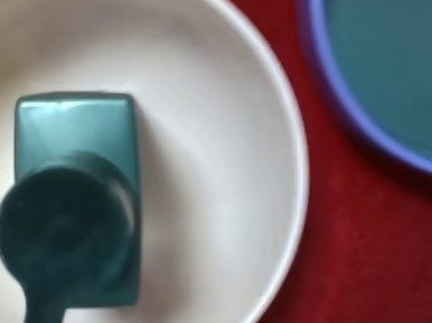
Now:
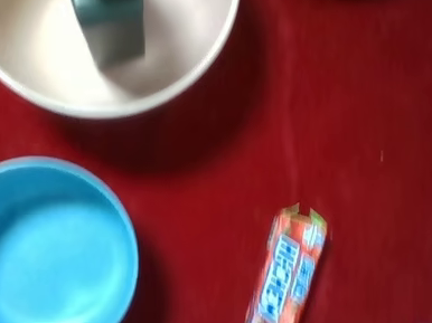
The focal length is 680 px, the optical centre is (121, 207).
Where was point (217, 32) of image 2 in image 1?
[250, 301]
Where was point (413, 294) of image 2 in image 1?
out of view
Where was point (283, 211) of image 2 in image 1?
out of view
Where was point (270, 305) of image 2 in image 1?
out of view
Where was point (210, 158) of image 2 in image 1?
out of view
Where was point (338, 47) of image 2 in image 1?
[414, 274]
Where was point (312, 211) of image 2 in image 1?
out of view
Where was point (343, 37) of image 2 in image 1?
[424, 261]
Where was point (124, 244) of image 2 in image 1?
out of view
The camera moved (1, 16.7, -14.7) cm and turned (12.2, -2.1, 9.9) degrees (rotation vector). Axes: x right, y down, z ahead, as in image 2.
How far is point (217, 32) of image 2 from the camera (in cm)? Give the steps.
In image 1: (250, 301)
Lens distortion: small
With the camera's turn undone = (250, 301) rotated by (-12.2, 2.1, -9.9) degrees = (311, 428)
Shift in y = 428 - 32 = 396 px
Pixels from centre = 428 - 207 = 221 px
Depth = (focal length * move down - pixels from centre * move ahead) / shift = (680 * 16.7 - 221 * (-14.7)) / 396 = (11356 - (-3248.7)) / 396 = 14604.7 / 396 = 36.9 cm
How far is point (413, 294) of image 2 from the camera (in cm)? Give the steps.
In image 1: out of view, so can't triangulate
Depth ≈ 41.8 cm
